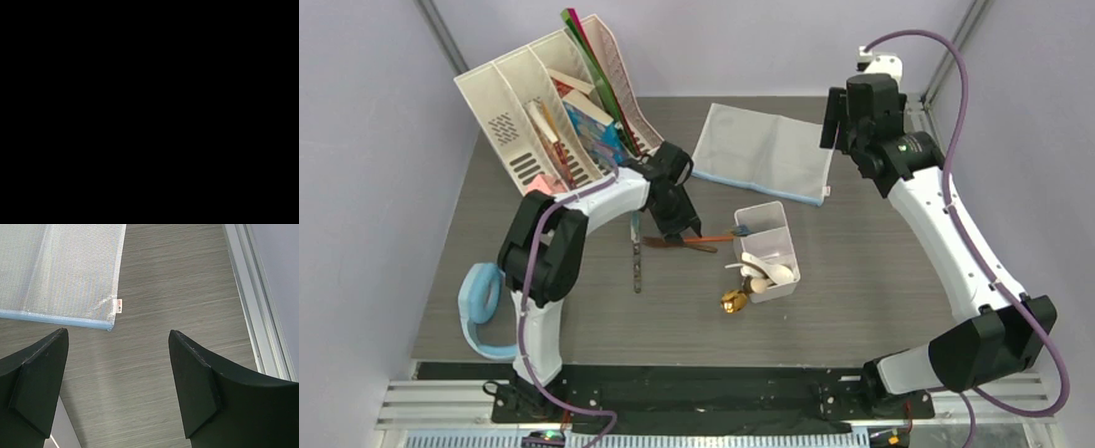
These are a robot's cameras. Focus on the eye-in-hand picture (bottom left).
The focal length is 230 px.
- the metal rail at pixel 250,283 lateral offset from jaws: right 26.1 cm
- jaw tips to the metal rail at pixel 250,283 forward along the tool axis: 25.0 cm
